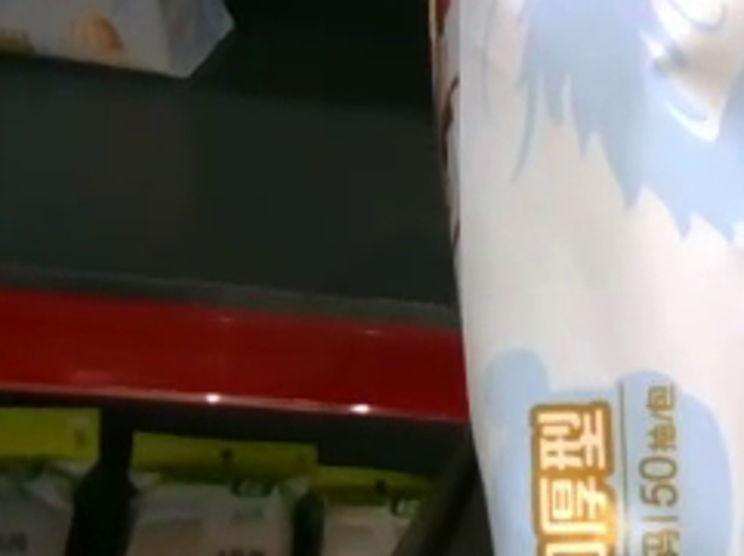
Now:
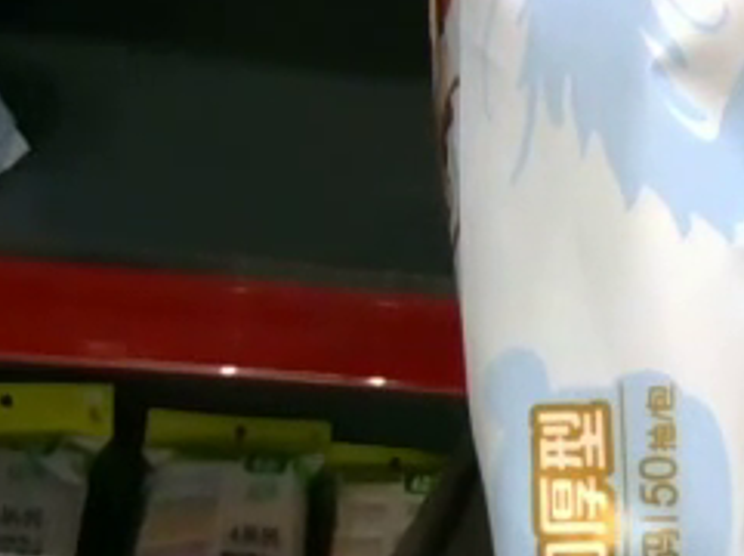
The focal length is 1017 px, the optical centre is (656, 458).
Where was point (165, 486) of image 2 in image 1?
[151, 510]
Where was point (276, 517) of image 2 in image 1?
[262, 540]
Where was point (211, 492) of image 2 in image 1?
[197, 516]
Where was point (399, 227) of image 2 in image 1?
[385, 256]
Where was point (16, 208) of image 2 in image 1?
[5, 239]
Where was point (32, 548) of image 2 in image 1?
out of view
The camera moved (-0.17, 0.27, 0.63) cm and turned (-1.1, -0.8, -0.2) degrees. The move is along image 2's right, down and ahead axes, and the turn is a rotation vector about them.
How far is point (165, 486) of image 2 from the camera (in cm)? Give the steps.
Same point in image 1: (151, 510)
Lens distortion: small
Without the rotation = (151, 510) rotated by (1.1, 0.8, 0.2) degrees = (169, 488)
Shift in x = 169 - 165 = 4 px, too small to triangulate
Estimated depth ~ 77.1 cm
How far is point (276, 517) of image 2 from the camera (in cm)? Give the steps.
Same point in image 1: (262, 540)
Lens distortion: small
Without the rotation = (262, 540) rotated by (1.1, 0.8, 0.2) degrees = (279, 519)
Shift in x = 279 - 276 = 3 px, too small to triangulate
Estimated depth ~ 76.7 cm
